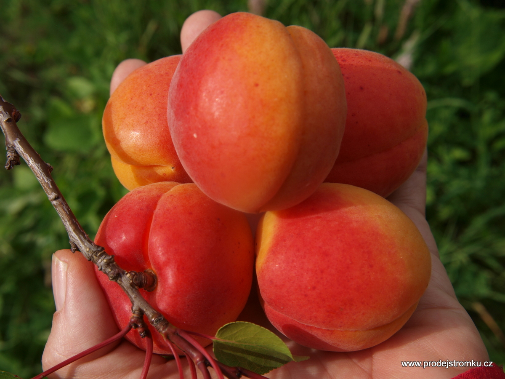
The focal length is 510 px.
Query: open gripper how much for the apricot seen at (257, 112), in m? Round it. Number only.
Result: 0.05
Query: Quick question, how long is the green leaf seen at (251, 348), in m? Round it. Number only.
Result: 0.03
Query: I need the actual distance from the apricot seen at (257, 112) to the green leaf seen at (251, 348), not the on-screen one. Use m. Round it. Number only.
Result: 0.07
